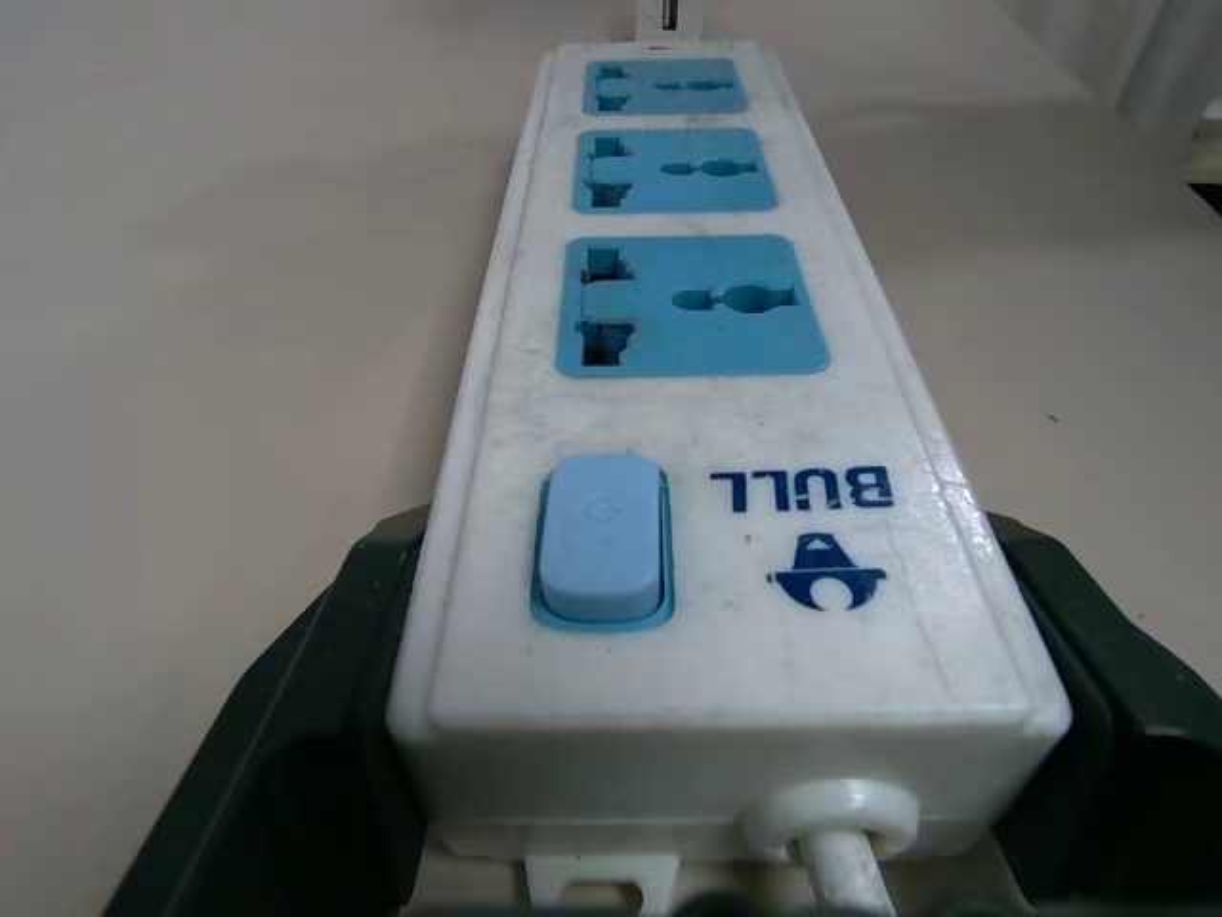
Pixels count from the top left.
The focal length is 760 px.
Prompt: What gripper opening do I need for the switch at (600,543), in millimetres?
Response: roughly 11 mm

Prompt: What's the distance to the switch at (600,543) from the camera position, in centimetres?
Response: roughly 6.7 cm

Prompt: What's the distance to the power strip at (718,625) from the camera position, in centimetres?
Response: roughly 6.5 cm

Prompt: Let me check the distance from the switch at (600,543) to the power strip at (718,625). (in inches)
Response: roughly 0.5 in

